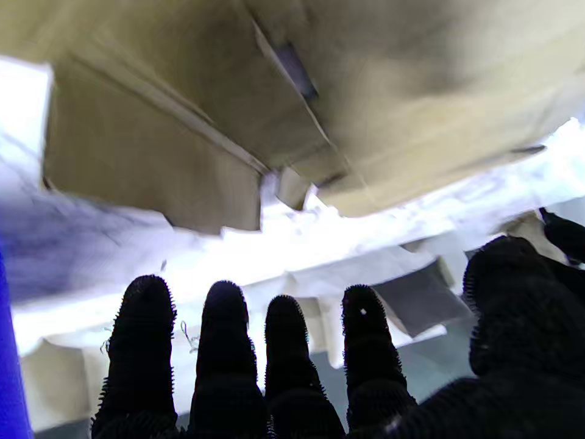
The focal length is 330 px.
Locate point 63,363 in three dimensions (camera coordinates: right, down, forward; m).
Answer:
(-0.381, 0.240, 0.559)

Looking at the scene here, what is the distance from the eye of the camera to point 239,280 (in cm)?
40.1

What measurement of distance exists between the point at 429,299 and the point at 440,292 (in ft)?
0.143

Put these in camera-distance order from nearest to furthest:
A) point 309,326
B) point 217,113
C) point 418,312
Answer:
point 217,113
point 309,326
point 418,312

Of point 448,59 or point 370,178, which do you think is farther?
point 370,178

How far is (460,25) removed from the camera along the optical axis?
4.03 inches

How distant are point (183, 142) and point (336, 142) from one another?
69 millimetres

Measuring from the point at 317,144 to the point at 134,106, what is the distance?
7.7cm

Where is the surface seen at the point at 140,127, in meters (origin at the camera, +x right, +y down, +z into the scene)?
(-0.042, -0.026, 0.094)

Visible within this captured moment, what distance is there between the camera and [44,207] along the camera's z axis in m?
0.132

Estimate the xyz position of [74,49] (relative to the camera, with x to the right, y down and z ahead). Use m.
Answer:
(-0.048, -0.038, 0.076)

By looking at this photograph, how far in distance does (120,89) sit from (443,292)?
882 millimetres

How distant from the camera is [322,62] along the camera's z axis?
0.332 feet

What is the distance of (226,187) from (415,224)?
0.328 metres

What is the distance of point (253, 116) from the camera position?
0.116 metres

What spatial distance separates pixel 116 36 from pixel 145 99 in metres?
0.021

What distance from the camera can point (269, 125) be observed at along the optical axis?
0.404ft

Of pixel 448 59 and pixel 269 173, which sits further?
pixel 269 173

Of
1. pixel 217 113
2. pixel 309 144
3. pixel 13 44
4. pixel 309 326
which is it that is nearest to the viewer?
pixel 13 44

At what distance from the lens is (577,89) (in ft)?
0.568

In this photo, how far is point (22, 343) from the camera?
0.543 metres

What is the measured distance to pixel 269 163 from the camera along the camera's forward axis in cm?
15.0

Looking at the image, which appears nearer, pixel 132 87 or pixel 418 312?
pixel 132 87
